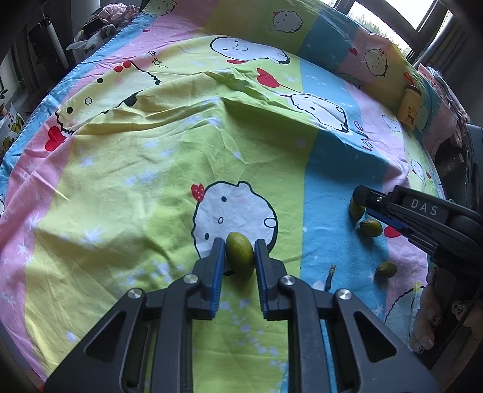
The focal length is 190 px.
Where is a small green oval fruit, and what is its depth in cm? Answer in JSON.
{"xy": [240, 258], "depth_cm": 11.3}
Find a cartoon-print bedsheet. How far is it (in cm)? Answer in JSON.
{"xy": [181, 157], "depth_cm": 11.9}
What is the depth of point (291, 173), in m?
0.17
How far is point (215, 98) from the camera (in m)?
0.15
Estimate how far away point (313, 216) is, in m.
0.16
